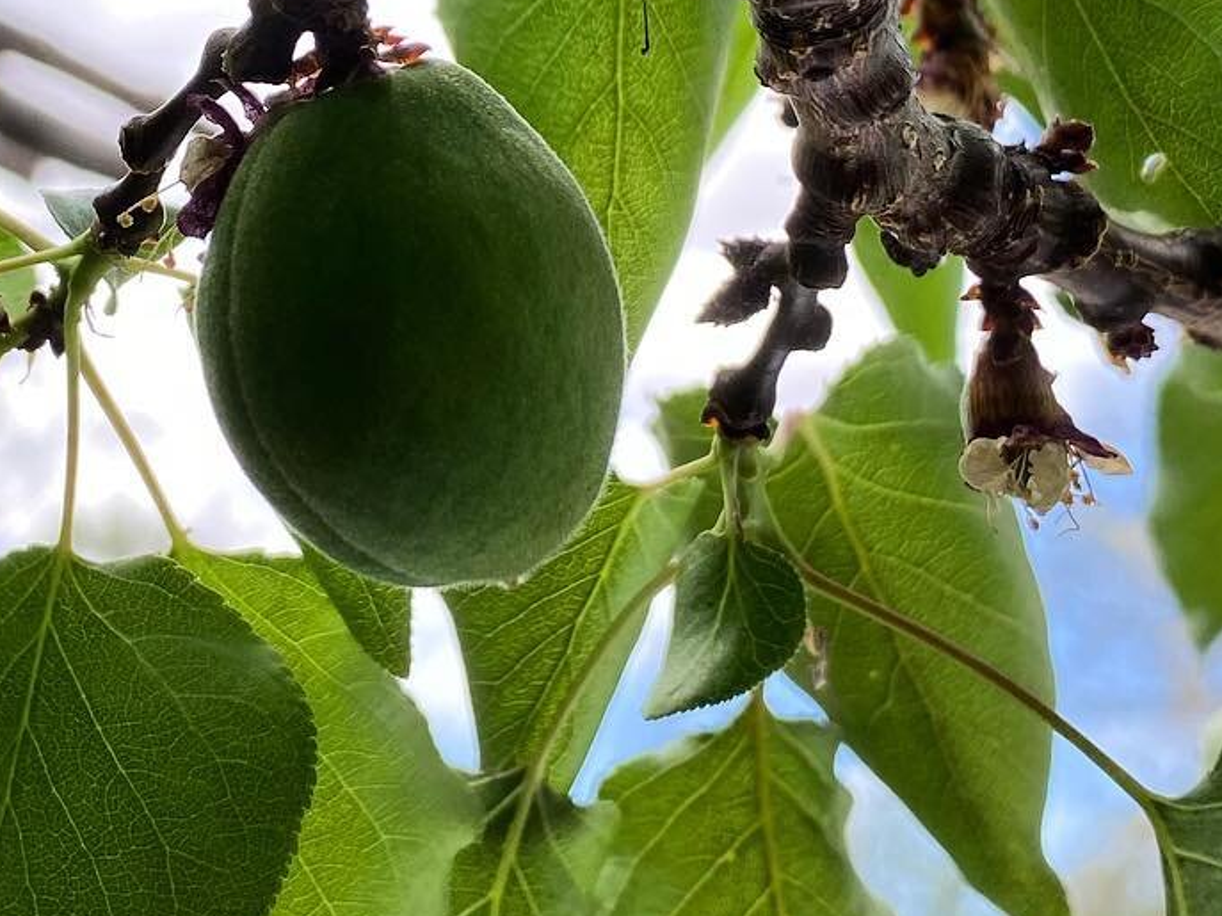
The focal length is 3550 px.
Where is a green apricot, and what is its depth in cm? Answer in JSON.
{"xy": [413, 328], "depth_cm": 22.9}
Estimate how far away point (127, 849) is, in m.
0.245
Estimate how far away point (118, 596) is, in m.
0.254
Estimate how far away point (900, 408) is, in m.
0.306
